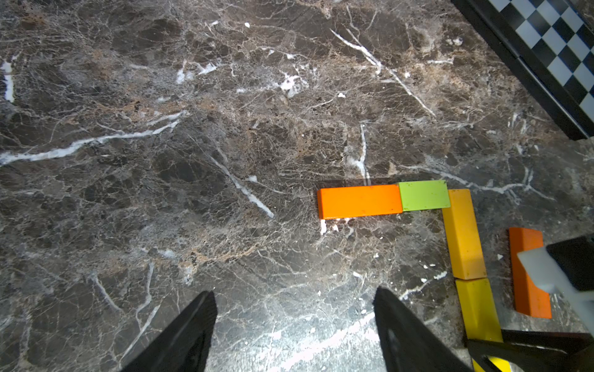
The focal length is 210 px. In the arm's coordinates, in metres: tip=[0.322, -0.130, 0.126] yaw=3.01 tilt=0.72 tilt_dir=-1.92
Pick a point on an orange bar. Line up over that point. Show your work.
Orange bar: at (360, 201)
Going straight down, the gripper lands at: (271, 264)
Error right in the image ≈ 0.089 m
Error up in the image ≈ 0.057 m
Image right, in the arm's axes = (cos(yaw), sin(yaw)) = (cos(3.01), sin(3.01)) = (-0.991, 0.131)
Image up, in the arm's axes = (-sin(yaw), cos(yaw)) = (-0.131, -0.991)
Move = error right × image right + error up × image up = 0.089 × (-0.991, 0.131) + 0.057 × (-0.131, -0.991) = (-0.096, -0.045) m
New position = tip + move = (0.322, -0.130) + (-0.096, -0.045) = (0.226, -0.175) m
Length of the move = √((-0.096)² + (-0.045)²) = 0.106 m
Lined up before the move (within 0.02 m)? 0.106 ≥ 0.02, so no
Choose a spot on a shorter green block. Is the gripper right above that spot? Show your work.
Shorter green block: at (423, 195)
Going straight down, the gripper lands at: (271, 264)
Error right in the image ≈ 0.165 m
Error up in the image ≈ 0.064 m
Image right, in the arm's axes = (cos(yaw), sin(yaw)) = (cos(3.01), sin(3.01)) = (-0.991, 0.131)
Image up, in the arm's axes = (-sin(yaw), cos(yaw)) = (-0.131, -0.991)
Move = error right × image right + error up × image up = 0.165 × (-0.991, 0.131) + 0.064 × (-0.131, -0.991) = (-0.172, -0.042) m
New position = tip + move = (0.322, -0.130) + (-0.172, -0.042) = (0.150, -0.172) m
Length of the move = √((-0.172)² + (-0.042)²) = 0.177 m
Lined up (within 0.02 m)? 0.177 ≥ 0.02, so no
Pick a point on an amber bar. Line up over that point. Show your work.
Amber bar: at (464, 233)
Going straight down, the gripper lands at: (271, 264)
Error right in the image ≈ 0.210 m
Error up in the image ≈ 0.026 m
Image right, in the arm's axes = (cos(yaw), sin(yaw)) = (cos(3.01), sin(3.01)) = (-0.991, 0.131)
Image up, in the arm's axes = (-sin(yaw), cos(yaw)) = (-0.131, -0.991)
Move = error right × image right + error up × image up = 0.210 × (-0.991, 0.131) + 0.026 × (-0.131, -0.991) = (-0.212, 0.002) m
New position = tip + move = (0.322, -0.130) + (-0.212, 0.002) = (0.110, -0.128) m
Length of the move = √((-0.212)² + 0.002²) = 0.212 m
Lined up before the move (within 0.02 m)? 0.212 ≥ 0.02, so no
